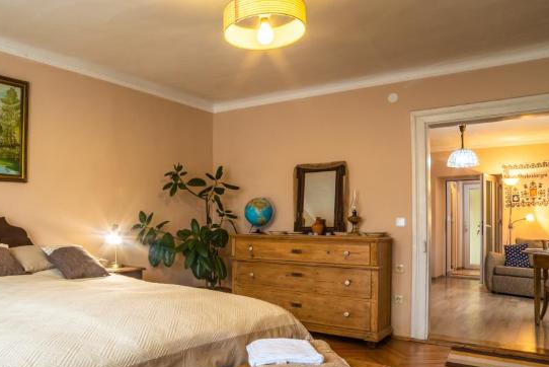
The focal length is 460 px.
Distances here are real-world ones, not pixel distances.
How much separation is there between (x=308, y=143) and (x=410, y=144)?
1005 millimetres

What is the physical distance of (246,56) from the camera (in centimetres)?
407

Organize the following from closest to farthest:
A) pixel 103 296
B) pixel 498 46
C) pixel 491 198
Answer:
pixel 103 296 < pixel 498 46 < pixel 491 198

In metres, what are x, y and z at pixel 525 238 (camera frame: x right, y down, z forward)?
(4.14, 0.98, 8.91)

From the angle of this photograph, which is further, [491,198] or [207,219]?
[491,198]

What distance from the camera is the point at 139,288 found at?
2.52 m

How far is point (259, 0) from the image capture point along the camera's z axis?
222 centimetres

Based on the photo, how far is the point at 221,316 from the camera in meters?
2.03

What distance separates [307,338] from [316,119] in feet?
10.2

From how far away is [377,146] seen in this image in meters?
4.79

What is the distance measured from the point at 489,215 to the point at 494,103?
5.24 m

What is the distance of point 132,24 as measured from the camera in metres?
3.23

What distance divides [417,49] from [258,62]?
4.15 ft

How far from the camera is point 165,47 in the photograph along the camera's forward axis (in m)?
3.72

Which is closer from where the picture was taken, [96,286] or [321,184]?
[96,286]

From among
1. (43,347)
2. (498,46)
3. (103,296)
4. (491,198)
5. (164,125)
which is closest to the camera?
(43,347)

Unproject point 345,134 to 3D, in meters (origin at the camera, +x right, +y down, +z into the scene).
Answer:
(0.66, -0.48, 4.94)

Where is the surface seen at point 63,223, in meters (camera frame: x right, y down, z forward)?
(-1.83, 0.34, 3.73)

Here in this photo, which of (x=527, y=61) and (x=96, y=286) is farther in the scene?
(x=527, y=61)

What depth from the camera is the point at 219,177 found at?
522 cm

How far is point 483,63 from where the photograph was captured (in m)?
4.42

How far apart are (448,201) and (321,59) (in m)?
6.50

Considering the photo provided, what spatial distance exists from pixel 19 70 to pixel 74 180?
1009 mm
